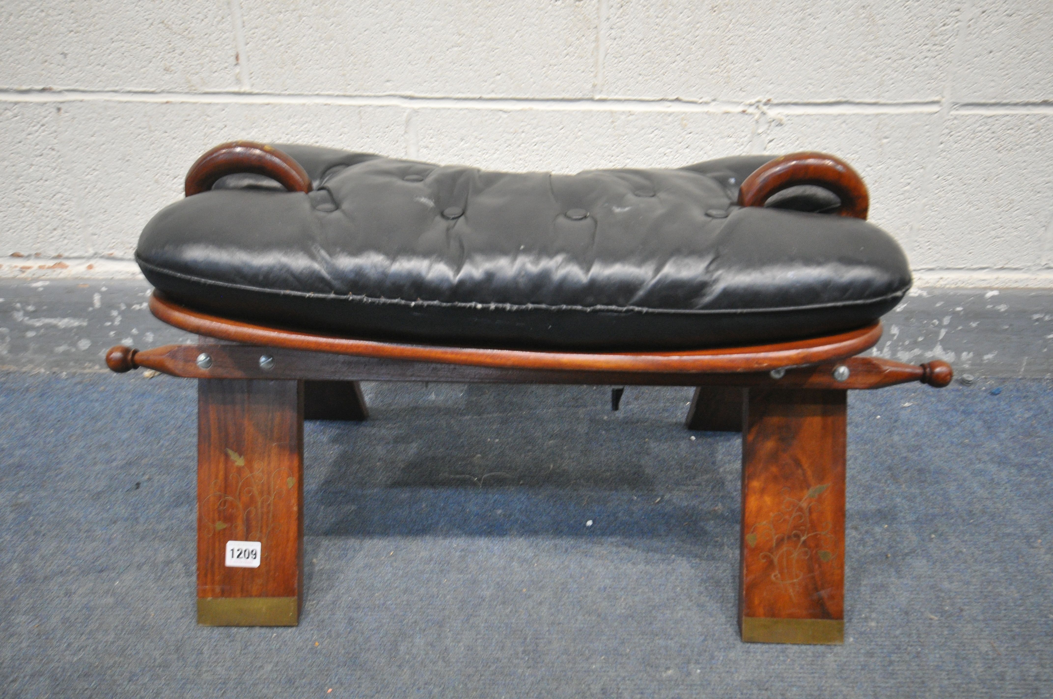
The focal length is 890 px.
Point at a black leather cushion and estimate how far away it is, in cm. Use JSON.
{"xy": [525, 256], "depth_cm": 58.6}
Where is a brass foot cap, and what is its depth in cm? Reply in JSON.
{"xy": [793, 631], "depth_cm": 66.8}
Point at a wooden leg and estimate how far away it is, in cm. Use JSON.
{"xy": [792, 517], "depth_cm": 66.6}
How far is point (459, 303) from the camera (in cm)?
58.2
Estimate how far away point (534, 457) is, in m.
0.883
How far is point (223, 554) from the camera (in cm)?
67.7
